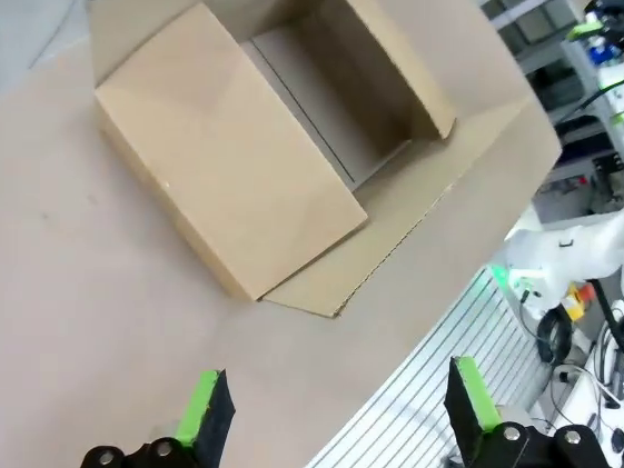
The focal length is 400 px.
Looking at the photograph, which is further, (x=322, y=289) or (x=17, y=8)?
(x=17, y=8)

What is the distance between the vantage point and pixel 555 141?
2.539 ft

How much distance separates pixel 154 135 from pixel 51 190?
16.0 centimetres

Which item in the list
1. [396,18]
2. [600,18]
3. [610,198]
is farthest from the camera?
[610,198]

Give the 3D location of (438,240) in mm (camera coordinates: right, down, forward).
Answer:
(189, 9, 581)

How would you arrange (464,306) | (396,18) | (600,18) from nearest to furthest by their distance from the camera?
(600,18)
(396,18)
(464,306)

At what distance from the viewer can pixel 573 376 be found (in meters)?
0.840

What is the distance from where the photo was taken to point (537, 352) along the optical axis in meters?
0.870

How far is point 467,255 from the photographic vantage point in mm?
605

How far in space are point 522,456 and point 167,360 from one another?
1.293 feet

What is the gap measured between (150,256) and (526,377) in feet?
2.891

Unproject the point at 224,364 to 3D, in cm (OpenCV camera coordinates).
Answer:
(-9.9, 14.6, 43.0)

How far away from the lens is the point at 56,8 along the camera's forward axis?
1103mm

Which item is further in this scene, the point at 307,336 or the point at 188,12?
the point at 307,336

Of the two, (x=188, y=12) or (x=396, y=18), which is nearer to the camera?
(x=188, y=12)

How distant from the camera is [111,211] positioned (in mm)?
399

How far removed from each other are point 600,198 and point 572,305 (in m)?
2.218

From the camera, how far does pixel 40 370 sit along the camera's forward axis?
1.127 ft

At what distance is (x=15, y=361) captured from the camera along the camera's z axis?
33.2 cm

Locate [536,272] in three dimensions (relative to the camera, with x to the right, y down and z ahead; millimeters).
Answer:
(482, 79, 772)

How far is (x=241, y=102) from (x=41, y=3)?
1421 millimetres

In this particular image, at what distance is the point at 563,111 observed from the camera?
4.855 feet

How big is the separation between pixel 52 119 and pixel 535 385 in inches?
43.40
